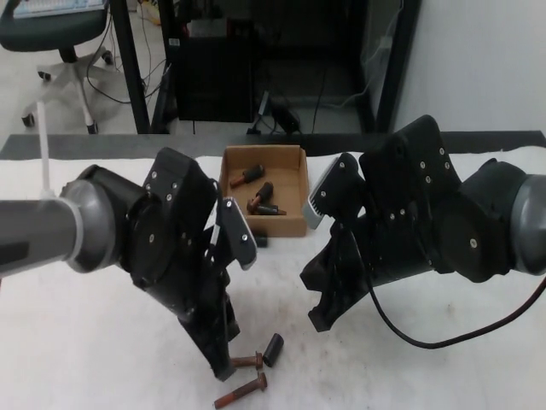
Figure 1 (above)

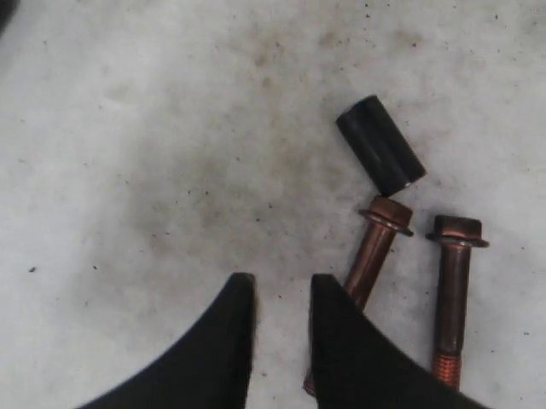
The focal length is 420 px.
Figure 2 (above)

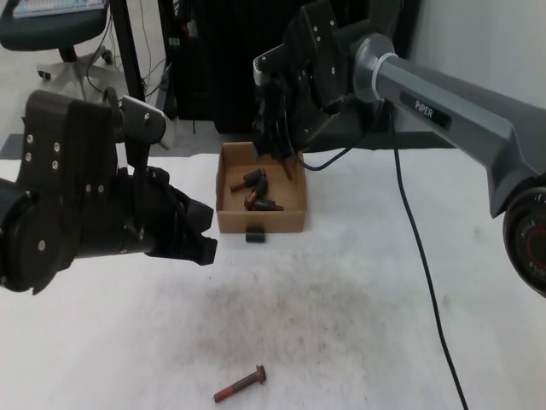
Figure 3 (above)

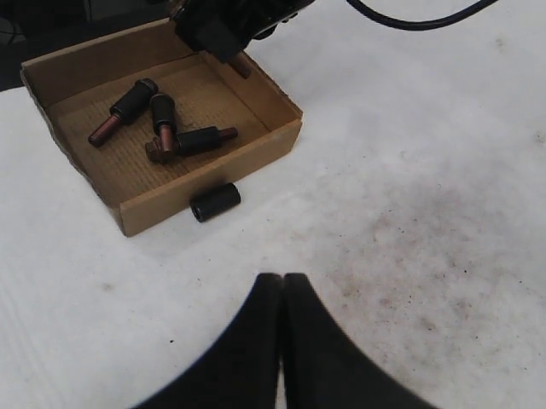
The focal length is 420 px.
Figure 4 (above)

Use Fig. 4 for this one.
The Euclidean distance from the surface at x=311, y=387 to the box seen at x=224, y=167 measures 24.6cm.
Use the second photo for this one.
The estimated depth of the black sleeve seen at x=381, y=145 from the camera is 15.0cm.
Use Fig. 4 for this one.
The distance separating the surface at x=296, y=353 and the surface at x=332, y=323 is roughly 1.4cm.
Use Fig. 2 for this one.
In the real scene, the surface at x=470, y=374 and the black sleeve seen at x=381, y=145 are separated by 8.9cm, point to point.
